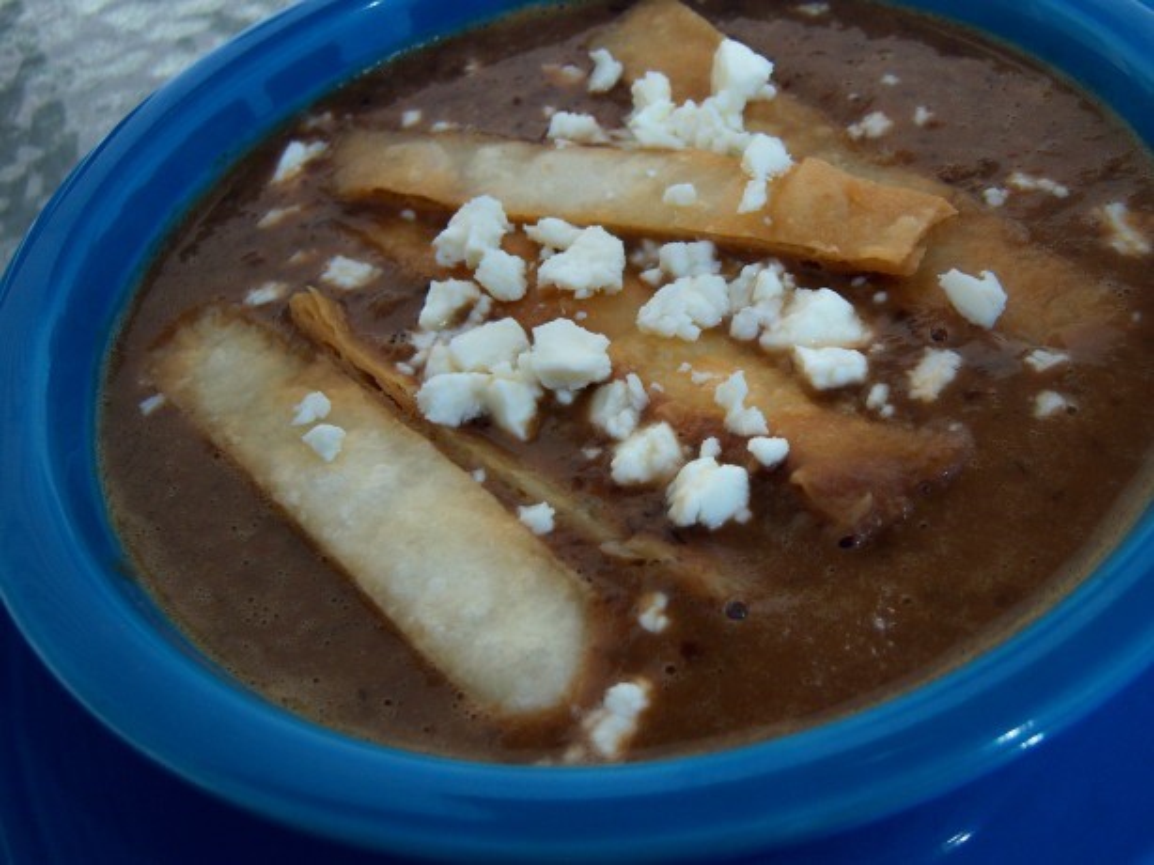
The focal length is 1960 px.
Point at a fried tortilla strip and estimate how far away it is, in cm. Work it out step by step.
Pixel: (639, 187)
Edges: (335, 158), (950, 215)
Size in the image = √((950 - 335)² + (215 - 158)²) = 618 px
True size ≈ 7.6 cm
Depth = focal length · true size / size in the image = 1960 · 7.6 / 618 = 24.1 cm
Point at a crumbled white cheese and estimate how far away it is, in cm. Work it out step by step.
Pixel: (816, 322)
Edges: (762, 333), (861, 320)
Size in the image = √((861 - 762)² + (333 - 320)²) = 100 px
True size ≈ 1.1 cm
Depth = focal length · true size / size in the image = 1960 · 1.1 / 100 = 21.6 cm
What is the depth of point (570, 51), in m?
0.284
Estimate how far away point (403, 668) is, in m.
0.203
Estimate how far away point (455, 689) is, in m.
0.200
